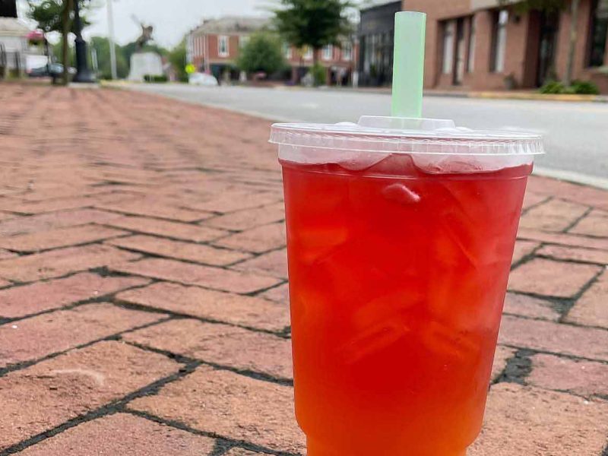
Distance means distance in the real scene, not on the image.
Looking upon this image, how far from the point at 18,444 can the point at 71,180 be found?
2.49 metres

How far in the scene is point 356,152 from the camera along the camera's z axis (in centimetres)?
70

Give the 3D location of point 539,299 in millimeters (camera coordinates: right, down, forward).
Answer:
(685, 207, 1788)

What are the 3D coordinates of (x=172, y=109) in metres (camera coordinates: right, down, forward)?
(-1.97, -1.77, 9.05)

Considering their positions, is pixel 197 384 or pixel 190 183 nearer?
pixel 197 384

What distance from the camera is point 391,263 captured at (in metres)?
0.72

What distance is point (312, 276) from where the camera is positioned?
0.80 metres

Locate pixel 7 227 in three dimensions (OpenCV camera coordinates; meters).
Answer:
(-1.16, 0.00, 2.37)

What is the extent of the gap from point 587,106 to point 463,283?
1176cm

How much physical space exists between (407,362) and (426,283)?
0.35 feet

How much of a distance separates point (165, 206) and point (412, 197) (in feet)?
7.50

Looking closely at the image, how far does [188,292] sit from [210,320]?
221 mm

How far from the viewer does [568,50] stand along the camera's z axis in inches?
726

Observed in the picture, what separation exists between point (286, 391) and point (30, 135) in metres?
4.67

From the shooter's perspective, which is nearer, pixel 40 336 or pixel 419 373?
pixel 419 373

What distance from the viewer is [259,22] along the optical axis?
59995 mm

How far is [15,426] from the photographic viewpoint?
3.57ft

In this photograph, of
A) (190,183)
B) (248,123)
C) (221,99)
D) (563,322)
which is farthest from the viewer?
(221,99)

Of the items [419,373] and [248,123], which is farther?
[248,123]

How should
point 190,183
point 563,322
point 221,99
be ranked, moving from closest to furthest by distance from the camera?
point 563,322 → point 190,183 → point 221,99

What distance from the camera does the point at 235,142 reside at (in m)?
5.17

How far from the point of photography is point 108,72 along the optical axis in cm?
7042

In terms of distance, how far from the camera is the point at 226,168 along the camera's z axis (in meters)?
3.89
